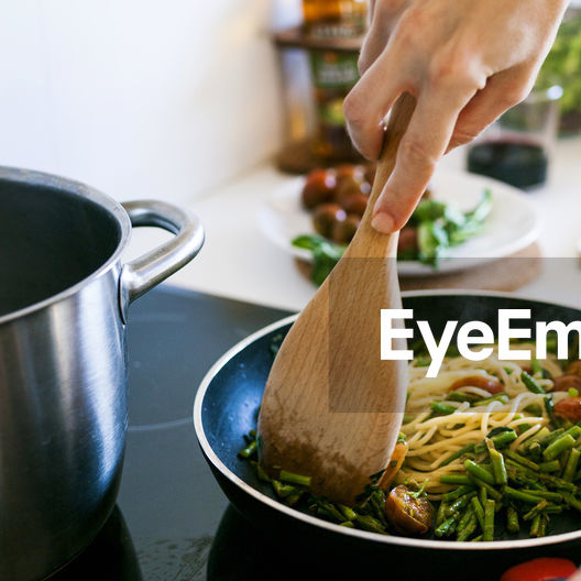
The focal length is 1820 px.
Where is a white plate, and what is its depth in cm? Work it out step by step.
Location: (445, 187)
Edge pixels: (259, 218), (537, 220)
Size in pixels = √((537 − 259)² + (220 − 218)²) = 278 px
Physical size ≈ 20.2 cm
Depth = focal length × physical size / size in pixels = 1820 × 20.2 / 278 = 132.2 cm
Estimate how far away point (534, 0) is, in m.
0.90
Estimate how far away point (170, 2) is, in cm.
132.0
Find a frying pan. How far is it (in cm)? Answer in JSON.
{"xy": [477, 566], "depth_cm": 85.2}
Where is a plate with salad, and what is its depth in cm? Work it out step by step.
Location: (425, 239)
Edge pixels: (259, 217), (537, 225)
Size in pixels = √((537 − 259)² + (225 − 217)²) = 278 px
Physical size ≈ 19.9 cm
Depth = focal length × physical size / size in pixels = 1820 × 19.9 / 278 = 130.3 cm
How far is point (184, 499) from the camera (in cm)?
100.3
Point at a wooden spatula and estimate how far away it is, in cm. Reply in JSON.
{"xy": [342, 332], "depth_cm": 94.9}
